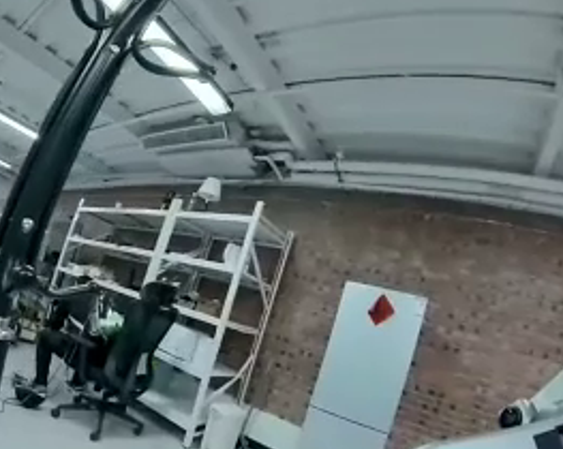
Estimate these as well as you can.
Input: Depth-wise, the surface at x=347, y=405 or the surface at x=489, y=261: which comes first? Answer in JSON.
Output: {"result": "surface at x=347, y=405"}
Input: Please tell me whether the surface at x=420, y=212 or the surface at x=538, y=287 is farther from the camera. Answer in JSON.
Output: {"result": "surface at x=420, y=212"}
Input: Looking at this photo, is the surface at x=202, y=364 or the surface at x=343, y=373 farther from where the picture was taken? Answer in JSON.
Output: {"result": "surface at x=202, y=364"}
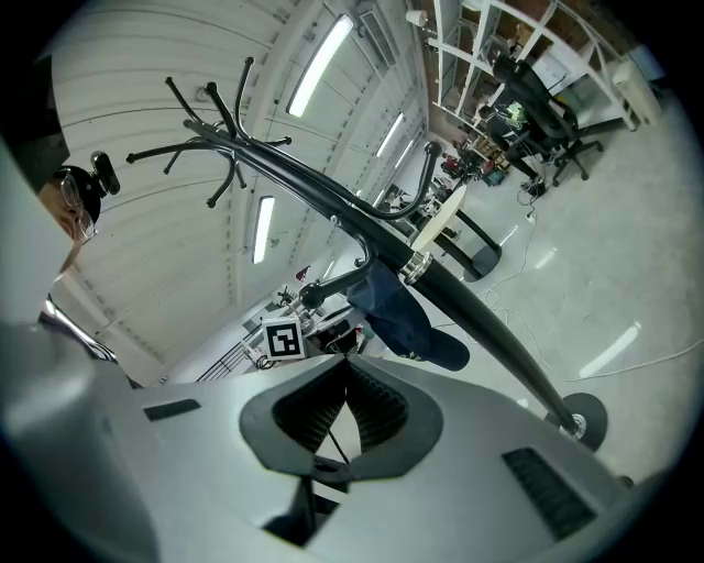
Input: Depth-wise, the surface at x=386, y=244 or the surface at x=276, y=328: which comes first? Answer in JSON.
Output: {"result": "surface at x=386, y=244"}
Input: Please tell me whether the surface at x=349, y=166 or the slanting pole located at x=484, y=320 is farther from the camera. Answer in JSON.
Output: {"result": "surface at x=349, y=166"}
